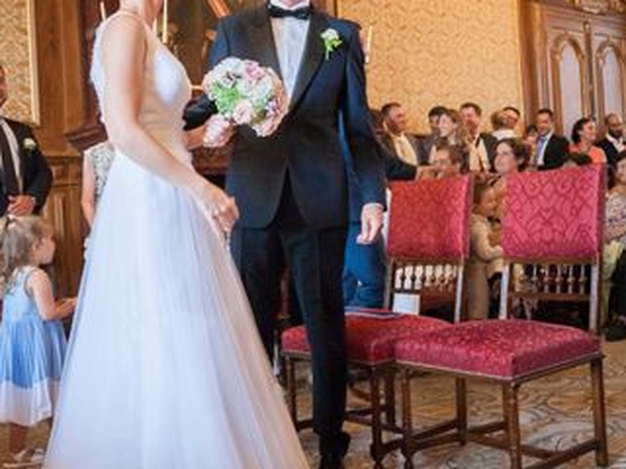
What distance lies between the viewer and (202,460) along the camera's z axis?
2.06 metres

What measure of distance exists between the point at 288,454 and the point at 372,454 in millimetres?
833

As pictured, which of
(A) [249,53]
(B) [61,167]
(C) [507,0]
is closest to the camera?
(A) [249,53]

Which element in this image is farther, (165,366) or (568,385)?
(568,385)

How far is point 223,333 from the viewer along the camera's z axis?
7.09 feet

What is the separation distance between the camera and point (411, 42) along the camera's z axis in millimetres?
8036

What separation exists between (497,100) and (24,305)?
21.1 feet

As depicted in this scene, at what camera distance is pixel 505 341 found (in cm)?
265

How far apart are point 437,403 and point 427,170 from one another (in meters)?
2.42

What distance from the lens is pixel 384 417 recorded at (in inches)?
143

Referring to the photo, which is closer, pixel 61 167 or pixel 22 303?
pixel 22 303

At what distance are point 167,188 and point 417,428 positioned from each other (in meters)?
1.73

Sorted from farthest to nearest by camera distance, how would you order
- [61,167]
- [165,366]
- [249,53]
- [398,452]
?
[61,167], [398,452], [249,53], [165,366]

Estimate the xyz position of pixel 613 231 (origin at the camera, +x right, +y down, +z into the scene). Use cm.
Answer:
(212, -2, 575)

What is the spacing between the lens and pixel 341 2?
24.6 ft

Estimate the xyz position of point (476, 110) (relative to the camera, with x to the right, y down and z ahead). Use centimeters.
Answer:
(143, -109, 726)

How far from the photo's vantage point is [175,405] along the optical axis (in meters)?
2.07

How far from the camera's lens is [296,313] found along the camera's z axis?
3757 millimetres

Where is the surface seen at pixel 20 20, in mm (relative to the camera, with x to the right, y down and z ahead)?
(-1902, -1413, 5820)

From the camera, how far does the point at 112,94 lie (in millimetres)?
2093

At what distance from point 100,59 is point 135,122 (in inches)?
7.6

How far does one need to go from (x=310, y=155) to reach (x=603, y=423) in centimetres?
134

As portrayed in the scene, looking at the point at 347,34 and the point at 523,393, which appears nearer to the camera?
the point at 347,34
